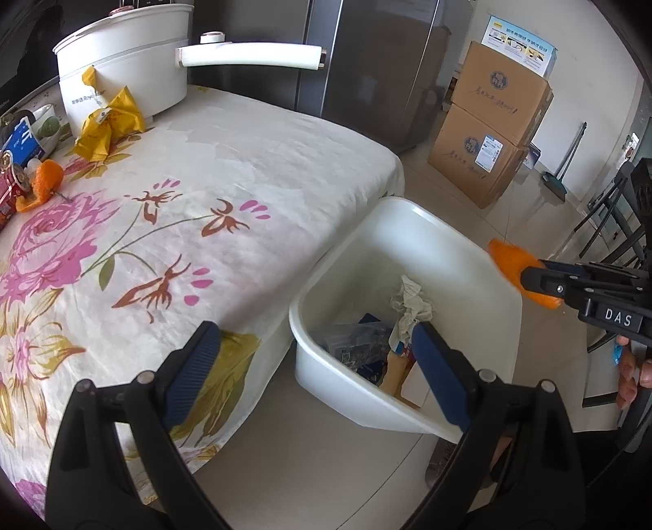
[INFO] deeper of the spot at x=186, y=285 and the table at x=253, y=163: the table at x=253, y=163
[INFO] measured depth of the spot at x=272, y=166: 0.210m
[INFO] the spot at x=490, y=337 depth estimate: 0.239m
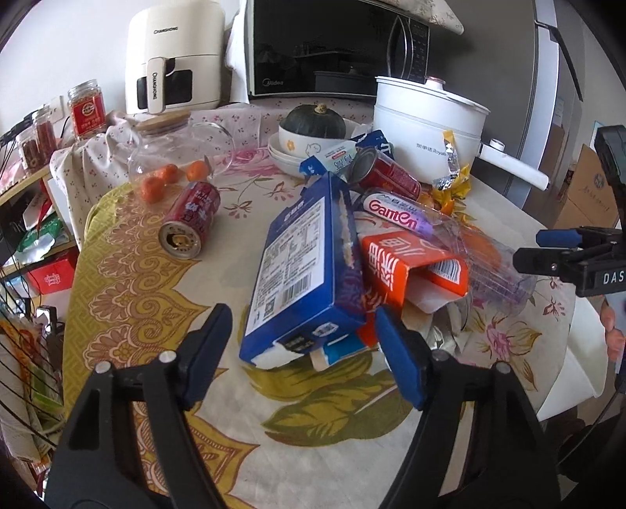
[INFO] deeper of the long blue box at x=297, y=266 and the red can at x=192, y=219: the red can
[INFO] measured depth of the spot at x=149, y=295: 0.191m
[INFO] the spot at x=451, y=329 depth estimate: 0.138m
